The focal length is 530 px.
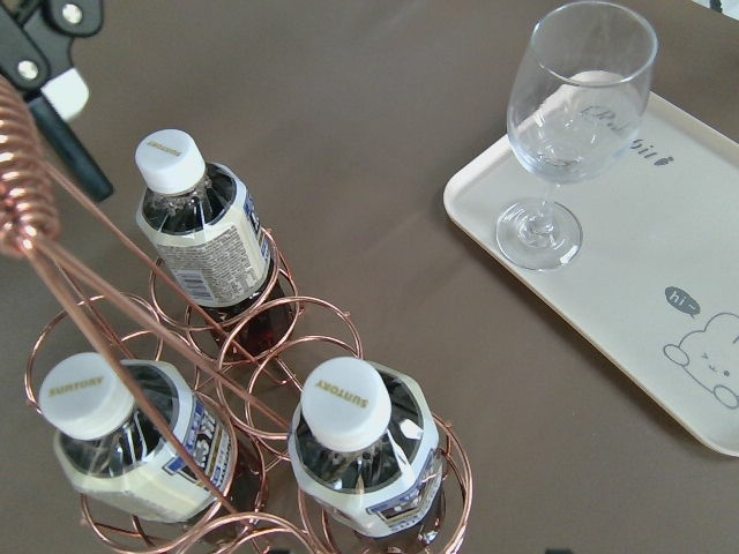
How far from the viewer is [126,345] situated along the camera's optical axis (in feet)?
1.478

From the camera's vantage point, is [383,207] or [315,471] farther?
[383,207]

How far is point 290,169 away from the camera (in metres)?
0.521

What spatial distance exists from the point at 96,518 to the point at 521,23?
0.601 m

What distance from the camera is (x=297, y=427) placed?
0.230m

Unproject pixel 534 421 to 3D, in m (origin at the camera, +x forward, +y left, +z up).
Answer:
(0.385, -0.118, -0.106)

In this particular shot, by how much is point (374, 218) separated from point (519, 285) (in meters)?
0.140

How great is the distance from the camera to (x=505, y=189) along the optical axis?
47.4 centimetres

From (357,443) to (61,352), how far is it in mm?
370

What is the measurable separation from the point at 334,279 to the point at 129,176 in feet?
0.833

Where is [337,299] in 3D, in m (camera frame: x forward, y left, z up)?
(0.451, 0.028, -0.020)

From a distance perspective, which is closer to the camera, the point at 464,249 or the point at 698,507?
the point at 698,507

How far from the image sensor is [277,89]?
1.875 ft

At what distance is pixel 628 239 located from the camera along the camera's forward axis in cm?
43.7

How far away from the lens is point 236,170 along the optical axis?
0.529 metres

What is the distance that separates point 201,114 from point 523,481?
471mm

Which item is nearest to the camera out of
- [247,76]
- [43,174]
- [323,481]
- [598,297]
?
[43,174]

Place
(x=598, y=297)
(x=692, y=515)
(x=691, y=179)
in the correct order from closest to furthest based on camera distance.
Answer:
(x=692, y=515), (x=598, y=297), (x=691, y=179)

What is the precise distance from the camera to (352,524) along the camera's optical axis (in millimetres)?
251

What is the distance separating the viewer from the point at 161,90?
596mm

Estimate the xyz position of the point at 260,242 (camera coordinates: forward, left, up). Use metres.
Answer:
(0.325, 0.067, 0.020)

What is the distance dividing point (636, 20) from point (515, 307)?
0.716ft
